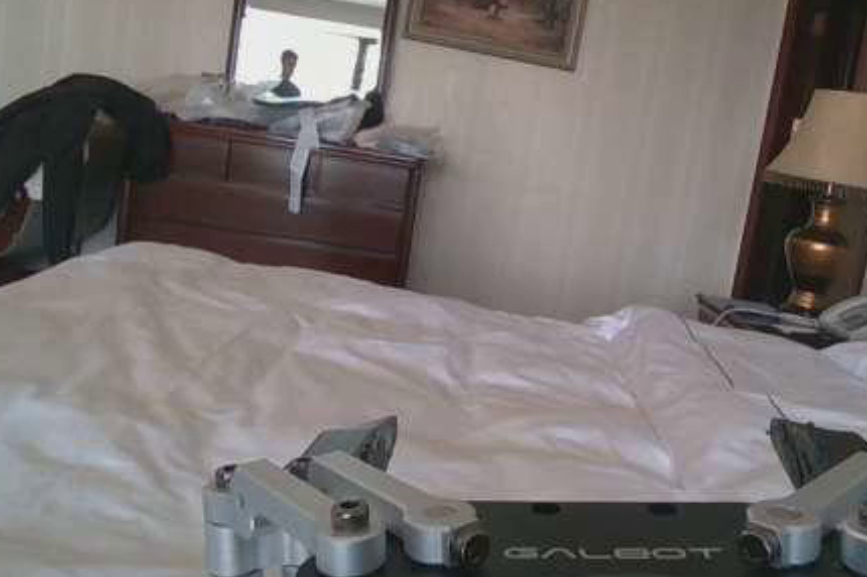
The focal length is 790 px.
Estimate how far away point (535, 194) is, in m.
3.812
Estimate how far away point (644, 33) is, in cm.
376.4
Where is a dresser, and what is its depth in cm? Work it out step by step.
Pixel: (222, 196)
Edges: (161, 181), (414, 223)
Size in pixels = √((414 - 161)² + (223 - 181)²) = 256 px
Physical size ≈ 102.0 cm
Depth = focal length · physical size / size in pixels = 790 · 102.0 / 256 = 314.8 cm
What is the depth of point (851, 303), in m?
2.342
